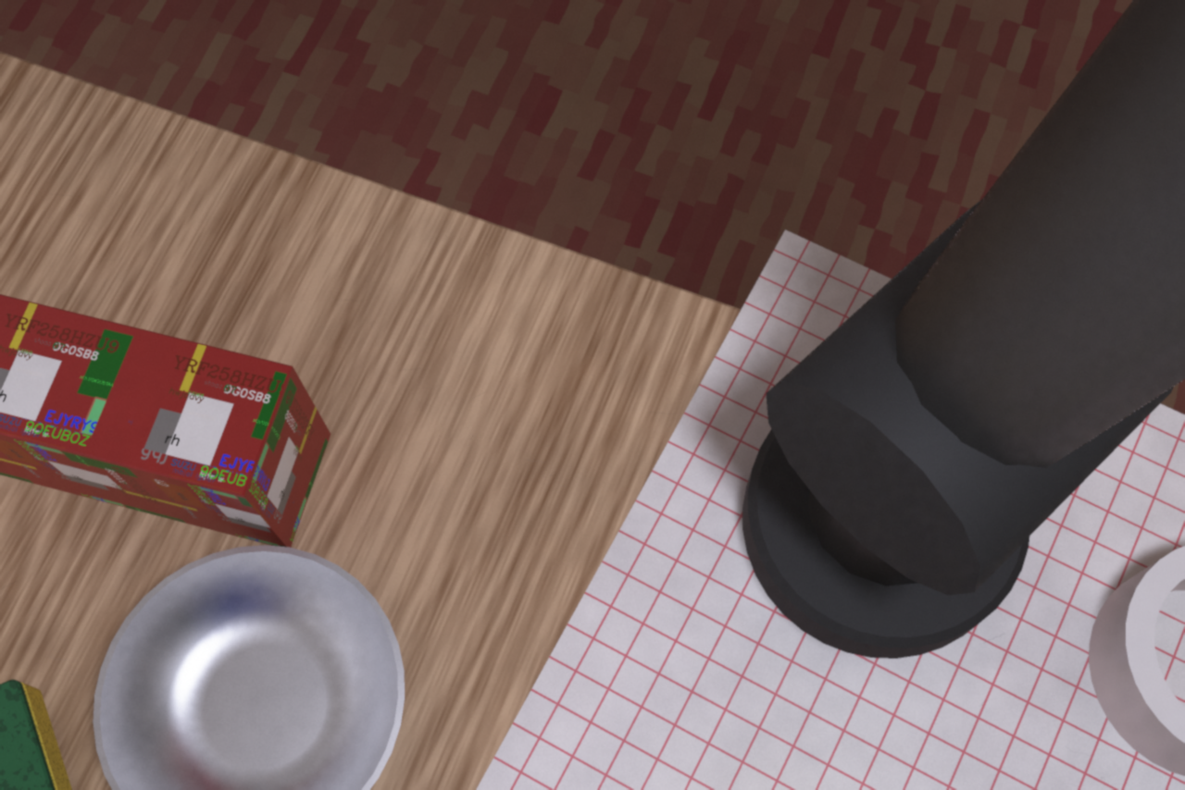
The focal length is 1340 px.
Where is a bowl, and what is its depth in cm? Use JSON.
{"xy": [251, 679], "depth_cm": 63.2}
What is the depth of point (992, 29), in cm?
173.5
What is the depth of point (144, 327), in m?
0.703
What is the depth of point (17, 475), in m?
0.664
